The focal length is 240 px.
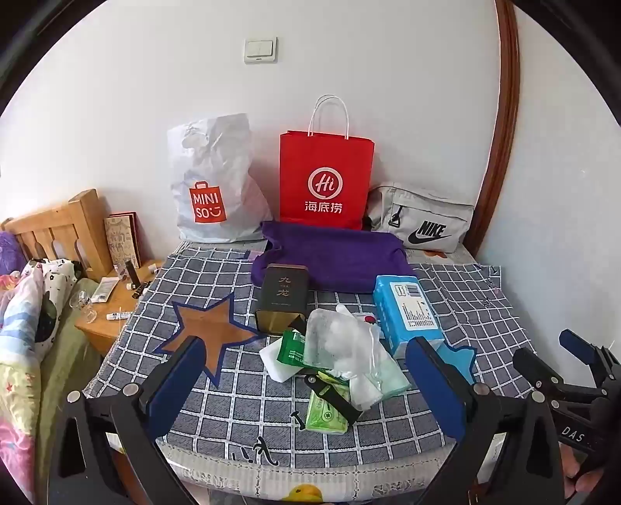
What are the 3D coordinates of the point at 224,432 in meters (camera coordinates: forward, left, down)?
(0.253, 0.110, 0.218)

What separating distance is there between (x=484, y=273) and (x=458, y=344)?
34.0cm

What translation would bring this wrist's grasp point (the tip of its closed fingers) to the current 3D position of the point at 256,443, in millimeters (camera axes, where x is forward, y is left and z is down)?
(115, 65, 190)

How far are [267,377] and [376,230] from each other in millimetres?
520

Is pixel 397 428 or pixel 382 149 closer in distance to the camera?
pixel 397 428

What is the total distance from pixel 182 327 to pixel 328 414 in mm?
290

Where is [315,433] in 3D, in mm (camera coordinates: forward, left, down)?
(267, -12, 220)

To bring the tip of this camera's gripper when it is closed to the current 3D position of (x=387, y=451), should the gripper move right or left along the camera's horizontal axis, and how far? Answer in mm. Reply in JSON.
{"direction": "right", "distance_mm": 110}

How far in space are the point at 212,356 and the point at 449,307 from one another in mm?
484

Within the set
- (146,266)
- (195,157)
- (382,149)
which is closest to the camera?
(195,157)

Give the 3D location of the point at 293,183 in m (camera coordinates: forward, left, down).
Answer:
(0.571, 0.034, -0.216)

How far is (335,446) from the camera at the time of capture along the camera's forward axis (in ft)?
0.82

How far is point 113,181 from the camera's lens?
0.62 m

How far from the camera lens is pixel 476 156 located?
605 millimetres

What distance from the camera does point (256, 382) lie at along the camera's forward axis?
1.045 feet

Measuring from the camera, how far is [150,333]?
350 millimetres

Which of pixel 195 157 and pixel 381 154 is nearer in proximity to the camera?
pixel 195 157

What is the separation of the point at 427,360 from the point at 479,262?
922 mm

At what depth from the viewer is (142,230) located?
0.75 meters

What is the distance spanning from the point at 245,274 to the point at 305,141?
0.34 meters

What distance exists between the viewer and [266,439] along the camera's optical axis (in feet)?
0.83

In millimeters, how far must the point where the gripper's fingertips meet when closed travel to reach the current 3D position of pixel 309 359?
193

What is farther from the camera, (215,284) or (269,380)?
(215,284)

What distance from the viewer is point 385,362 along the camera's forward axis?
318 millimetres

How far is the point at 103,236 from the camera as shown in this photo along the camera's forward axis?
0.68 meters

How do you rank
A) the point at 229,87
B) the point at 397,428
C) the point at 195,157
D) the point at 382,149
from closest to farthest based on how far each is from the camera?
the point at 397,428
the point at 195,157
the point at 229,87
the point at 382,149

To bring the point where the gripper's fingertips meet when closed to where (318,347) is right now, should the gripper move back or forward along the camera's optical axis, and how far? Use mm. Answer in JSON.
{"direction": "forward", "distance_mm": 188}
